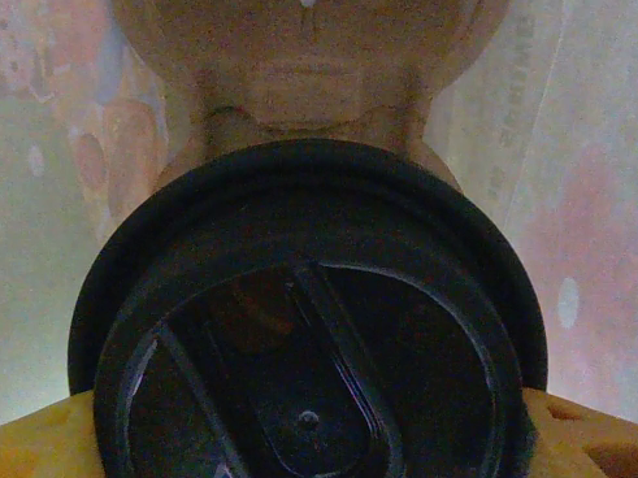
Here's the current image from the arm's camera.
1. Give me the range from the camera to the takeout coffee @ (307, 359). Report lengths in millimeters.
roughly 81 millimeters
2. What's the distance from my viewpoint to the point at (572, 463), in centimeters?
roughly 6.7 centimeters
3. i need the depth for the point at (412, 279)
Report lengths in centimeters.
roughly 7.5 centimeters
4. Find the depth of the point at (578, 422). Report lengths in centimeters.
roughly 7.8 centimeters
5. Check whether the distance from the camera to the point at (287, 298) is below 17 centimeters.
yes
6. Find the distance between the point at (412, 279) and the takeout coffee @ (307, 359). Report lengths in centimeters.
roughly 2.1 centimeters
